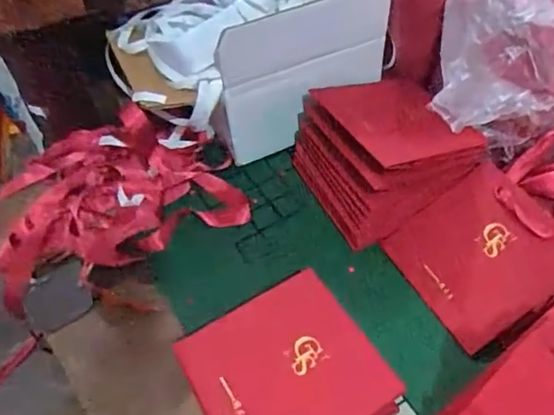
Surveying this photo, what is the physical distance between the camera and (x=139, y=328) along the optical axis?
1.633ft

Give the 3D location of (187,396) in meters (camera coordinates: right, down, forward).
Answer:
(-0.070, 0.151, 0.437)

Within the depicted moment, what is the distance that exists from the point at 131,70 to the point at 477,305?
0.412 meters

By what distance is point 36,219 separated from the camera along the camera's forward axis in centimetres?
56.8

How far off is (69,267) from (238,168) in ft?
0.648

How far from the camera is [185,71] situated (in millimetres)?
509

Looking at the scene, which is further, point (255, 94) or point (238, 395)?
point (255, 94)

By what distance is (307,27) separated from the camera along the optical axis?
510 mm

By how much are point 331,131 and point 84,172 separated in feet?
0.884

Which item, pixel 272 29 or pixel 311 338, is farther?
pixel 272 29

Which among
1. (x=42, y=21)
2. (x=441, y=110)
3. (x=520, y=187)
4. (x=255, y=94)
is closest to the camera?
(x=441, y=110)

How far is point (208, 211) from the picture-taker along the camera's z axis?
0.571 metres

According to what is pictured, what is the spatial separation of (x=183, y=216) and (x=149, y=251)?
0.050 meters

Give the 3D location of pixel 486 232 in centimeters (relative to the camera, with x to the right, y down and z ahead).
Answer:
(19.8, 2.3, 48.4)

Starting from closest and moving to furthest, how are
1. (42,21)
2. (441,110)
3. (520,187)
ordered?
1. (441,110)
2. (520,187)
3. (42,21)

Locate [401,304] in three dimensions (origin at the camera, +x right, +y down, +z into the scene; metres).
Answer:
(0.119, 0.092, 0.497)

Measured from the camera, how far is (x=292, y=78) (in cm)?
55.5

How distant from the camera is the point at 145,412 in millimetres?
447

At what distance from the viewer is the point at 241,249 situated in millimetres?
541

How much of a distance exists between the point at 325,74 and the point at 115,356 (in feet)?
1.132

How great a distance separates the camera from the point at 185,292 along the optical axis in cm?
51.8

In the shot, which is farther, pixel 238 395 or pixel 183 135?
pixel 183 135

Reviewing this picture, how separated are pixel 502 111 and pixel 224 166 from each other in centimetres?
29.8
